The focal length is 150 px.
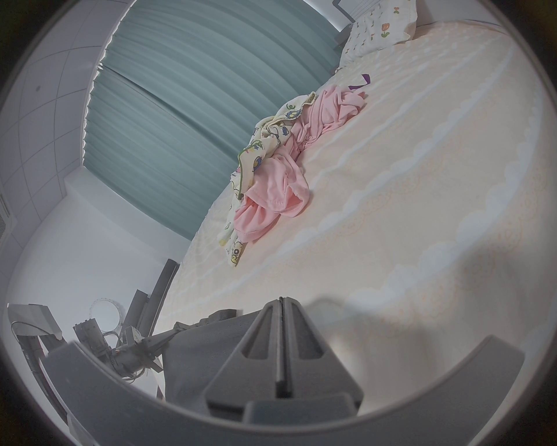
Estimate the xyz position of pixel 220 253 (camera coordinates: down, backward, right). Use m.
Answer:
(0.074, -0.345, -0.138)

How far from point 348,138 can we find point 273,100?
1.37m

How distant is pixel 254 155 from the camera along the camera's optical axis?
0.21 m

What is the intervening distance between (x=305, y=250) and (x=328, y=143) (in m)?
0.19

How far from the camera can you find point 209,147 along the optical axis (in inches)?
55.21

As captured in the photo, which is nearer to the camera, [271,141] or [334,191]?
[334,191]

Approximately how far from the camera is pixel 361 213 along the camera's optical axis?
0.377ft

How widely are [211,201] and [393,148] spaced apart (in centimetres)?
201.7

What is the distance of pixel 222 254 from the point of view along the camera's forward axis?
0.33 metres

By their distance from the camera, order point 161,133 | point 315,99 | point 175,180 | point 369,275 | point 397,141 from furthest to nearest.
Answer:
point 175,180
point 161,133
point 315,99
point 397,141
point 369,275

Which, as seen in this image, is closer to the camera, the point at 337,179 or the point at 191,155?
the point at 337,179

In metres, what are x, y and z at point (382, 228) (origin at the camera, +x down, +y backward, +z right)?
(0.003, -0.094, 0.074)

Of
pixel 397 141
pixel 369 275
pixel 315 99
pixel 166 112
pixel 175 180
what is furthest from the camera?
pixel 175 180

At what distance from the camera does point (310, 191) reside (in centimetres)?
19.3

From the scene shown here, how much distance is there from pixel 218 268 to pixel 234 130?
1.45 meters

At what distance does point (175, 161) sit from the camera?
147.5 centimetres

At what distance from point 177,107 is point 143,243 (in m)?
1.91

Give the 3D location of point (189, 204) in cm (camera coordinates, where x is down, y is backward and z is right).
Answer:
(-25.6, -189.9, -122.9)

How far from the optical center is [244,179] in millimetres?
212

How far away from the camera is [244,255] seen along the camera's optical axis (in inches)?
9.38

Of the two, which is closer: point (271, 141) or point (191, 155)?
point (271, 141)

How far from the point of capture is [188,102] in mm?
1073

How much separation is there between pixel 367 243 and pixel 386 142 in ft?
0.39
